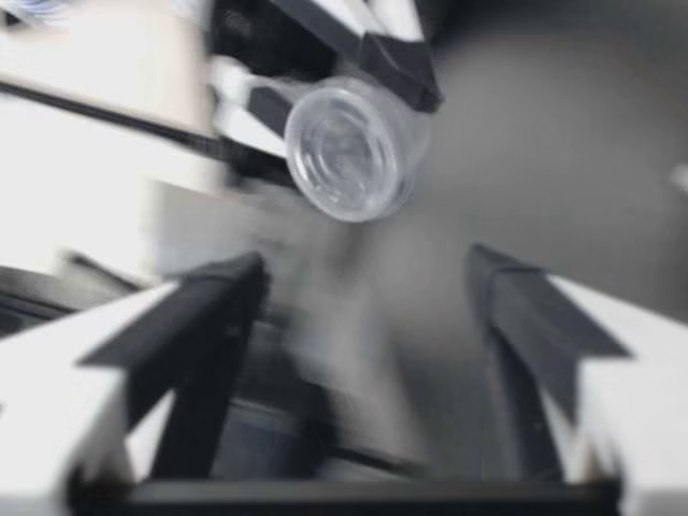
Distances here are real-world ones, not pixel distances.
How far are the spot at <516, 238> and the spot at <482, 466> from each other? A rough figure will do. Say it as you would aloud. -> fourteen centimetres
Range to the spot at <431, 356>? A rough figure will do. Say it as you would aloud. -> forty-eight centimetres
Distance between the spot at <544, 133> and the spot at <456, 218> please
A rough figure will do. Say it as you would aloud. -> ten centimetres
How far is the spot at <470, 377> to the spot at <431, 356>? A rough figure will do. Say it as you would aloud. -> five centimetres
